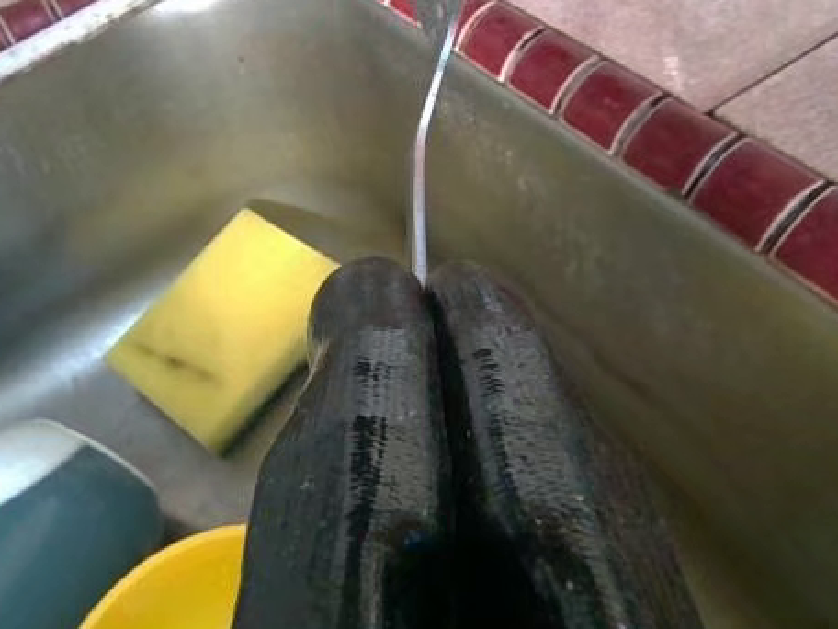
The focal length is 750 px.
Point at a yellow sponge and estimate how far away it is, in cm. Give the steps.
Location: (217, 344)
Edges: (160, 407), (305, 246)
Span in pixels = sqrt((305 - 160)^2 + (407 - 246)^2) = 217 px
Actual span ≈ 8.9 cm
Depth = focal length * actual span / span in pixels = 750 * 8.9 / 217 = 30.8 cm
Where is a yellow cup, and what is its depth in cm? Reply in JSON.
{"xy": [164, 620], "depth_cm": 21.6}
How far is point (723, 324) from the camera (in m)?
0.157
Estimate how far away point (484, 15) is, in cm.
20.3
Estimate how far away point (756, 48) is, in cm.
16.8
